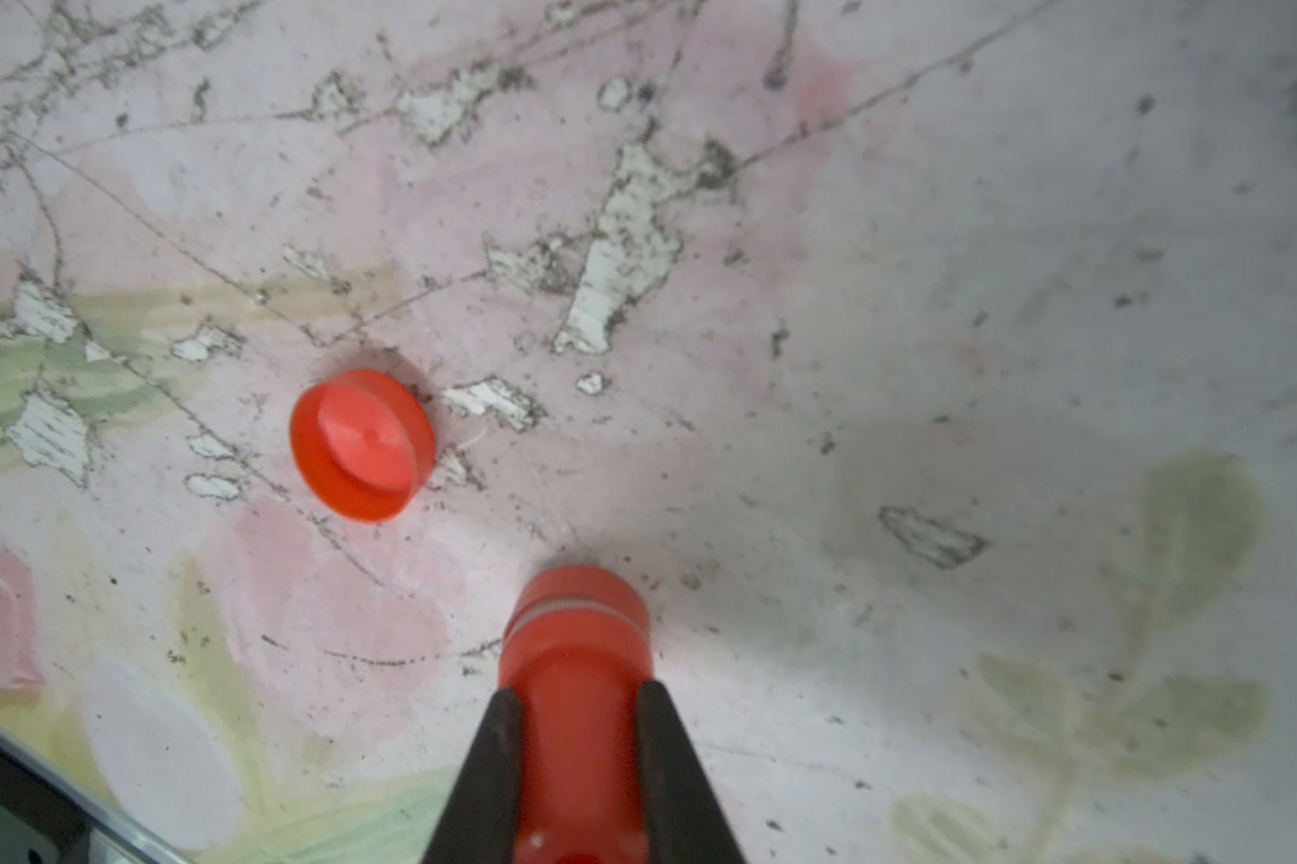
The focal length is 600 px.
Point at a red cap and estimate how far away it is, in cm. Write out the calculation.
Location: (358, 420)
Edge pixels: (331, 379), (398, 513)
Apparent span = √((398 − 331)² + (513 − 379)²) = 150 px
Real span ≈ 2.6 cm
Depth = focal length × real span ÷ apparent span = 600 × 2.6 ÷ 150 = 10.4 cm
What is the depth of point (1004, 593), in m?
0.090
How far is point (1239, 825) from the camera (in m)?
0.090
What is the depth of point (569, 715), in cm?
8.1
